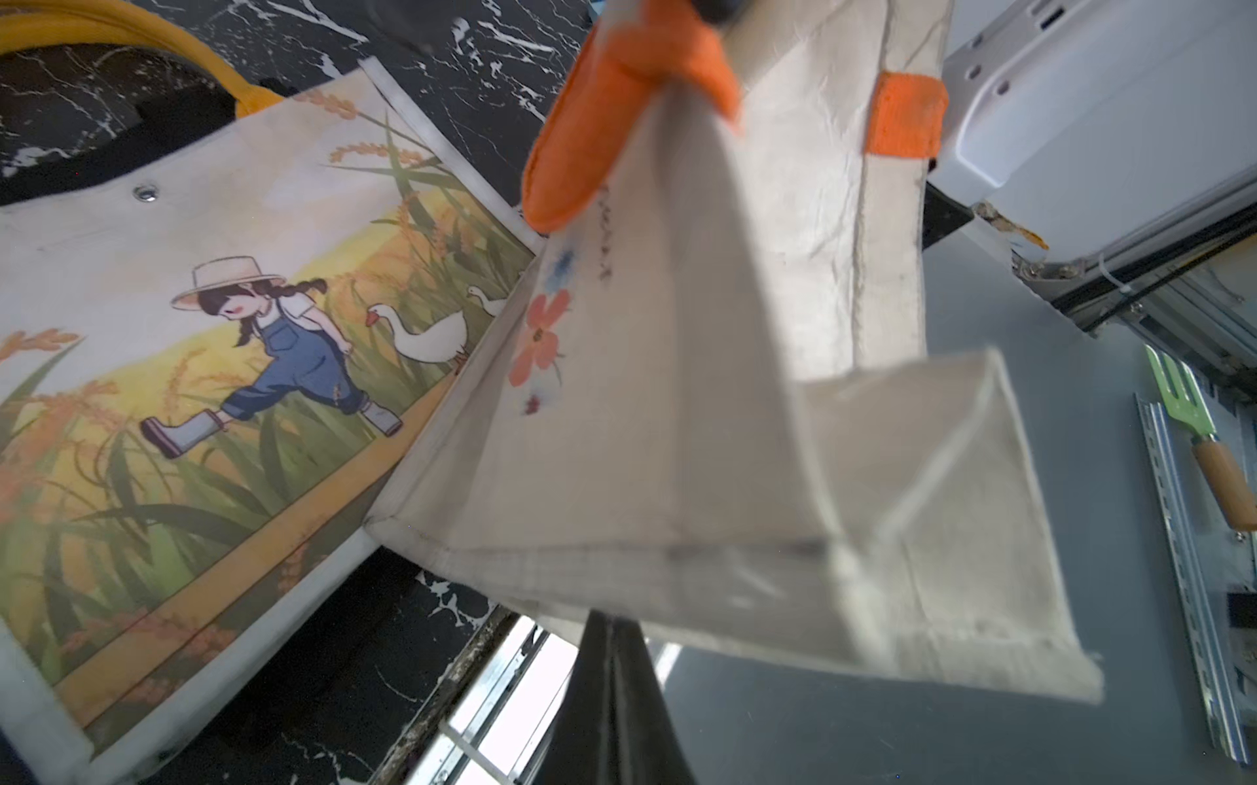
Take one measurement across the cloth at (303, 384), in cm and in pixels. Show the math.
True size ~ 5.3 cm
Endpoints: (267, 365), (355, 411)
Apparent size = sqrt((355 - 267)**2 + (411 - 365)**2) = 99 px
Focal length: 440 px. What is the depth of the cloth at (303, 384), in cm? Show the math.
Depth = focal length * true size / apparent size = 440 * 5.3 / 99 = 23.6 cm
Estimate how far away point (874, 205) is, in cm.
19.7
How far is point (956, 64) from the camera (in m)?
0.237
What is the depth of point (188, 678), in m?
0.182
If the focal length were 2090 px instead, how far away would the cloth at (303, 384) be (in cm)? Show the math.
Depth = focal length * true size / apparent size = 2090 * 5.3 / 99 = 111.9 cm
